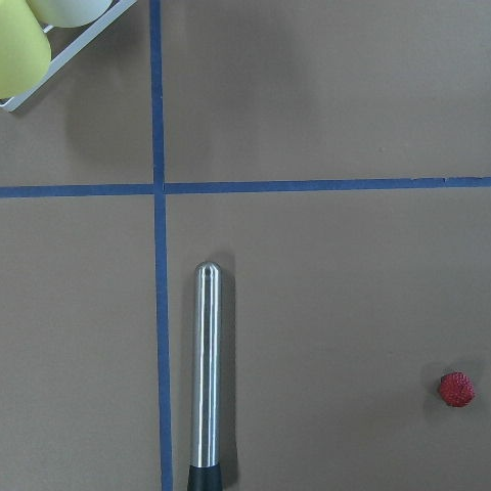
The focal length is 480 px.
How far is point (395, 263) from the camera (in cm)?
44.4
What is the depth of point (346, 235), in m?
0.441
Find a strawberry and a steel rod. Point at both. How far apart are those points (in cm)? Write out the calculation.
Strawberry: pixel (454, 388), depth ≈ 41.9 cm
Steel rod: pixel (205, 380), depth ≈ 40.8 cm
Difference across the image ≈ 21.8 cm
Depth difference = 41.9 - 40.8 = 1.1 cm
Distance = sqrt(difference across the image^2 + depth difference^2) = sqrt(21.8^2 + 1.1^2) = 21.8 cm
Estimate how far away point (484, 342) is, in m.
0.449
